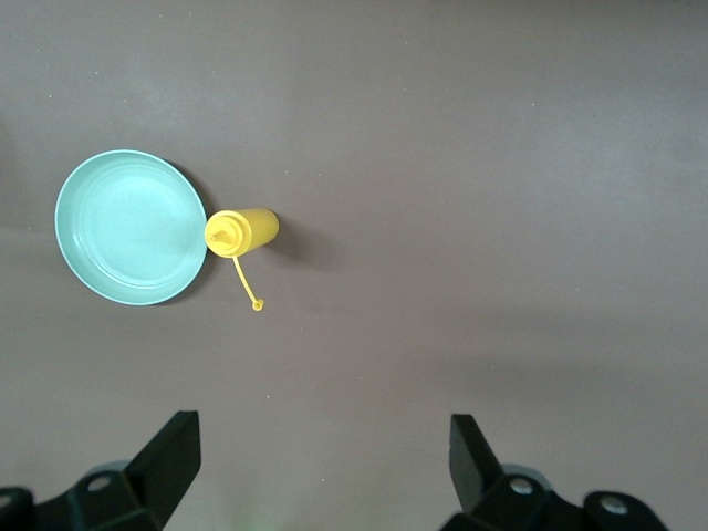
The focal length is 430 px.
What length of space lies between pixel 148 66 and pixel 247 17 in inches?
5.44

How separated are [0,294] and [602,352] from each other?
83.4 cm

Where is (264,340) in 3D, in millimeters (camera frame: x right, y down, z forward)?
(-126, 100, 589)

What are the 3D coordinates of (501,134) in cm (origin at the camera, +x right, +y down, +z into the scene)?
(18.1, -16.6, 53.2)

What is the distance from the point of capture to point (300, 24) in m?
0.52

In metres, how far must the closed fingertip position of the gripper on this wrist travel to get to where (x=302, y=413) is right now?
0.47

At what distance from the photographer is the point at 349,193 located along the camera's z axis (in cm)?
54.9

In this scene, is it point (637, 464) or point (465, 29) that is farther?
point (637, 464)

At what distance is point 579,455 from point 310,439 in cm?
38.6

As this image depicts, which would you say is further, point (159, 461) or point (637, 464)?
point (637, 464)

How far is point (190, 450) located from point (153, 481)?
0.094ft

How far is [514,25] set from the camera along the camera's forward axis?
509 mm

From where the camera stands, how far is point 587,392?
590mm

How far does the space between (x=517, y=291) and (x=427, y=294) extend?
11.9 cm

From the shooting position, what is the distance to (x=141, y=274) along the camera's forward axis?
570mm

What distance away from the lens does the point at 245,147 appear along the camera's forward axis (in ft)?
1.78

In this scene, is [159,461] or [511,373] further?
[511,373]

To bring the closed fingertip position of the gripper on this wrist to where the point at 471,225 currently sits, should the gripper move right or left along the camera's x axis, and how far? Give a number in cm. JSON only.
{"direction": "right", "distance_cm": 15.9}

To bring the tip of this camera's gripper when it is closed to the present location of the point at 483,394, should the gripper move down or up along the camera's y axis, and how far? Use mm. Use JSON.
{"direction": "down", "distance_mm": 117}

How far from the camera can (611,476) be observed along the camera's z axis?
0.61 m

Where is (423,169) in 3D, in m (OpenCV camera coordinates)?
(0.084, -0.124, 0.542)

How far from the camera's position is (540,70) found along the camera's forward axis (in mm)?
517

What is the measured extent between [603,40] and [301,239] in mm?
442

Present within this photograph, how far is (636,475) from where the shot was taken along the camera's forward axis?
0.61m

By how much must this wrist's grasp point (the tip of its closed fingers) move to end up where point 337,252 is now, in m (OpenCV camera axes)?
(-0.014, -0.079, 0.399)

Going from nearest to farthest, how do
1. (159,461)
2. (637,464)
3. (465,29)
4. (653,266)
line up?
(159,461)
(465,29)
(653,266)
(637,464)

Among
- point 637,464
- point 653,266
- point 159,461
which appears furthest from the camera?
point 637,464
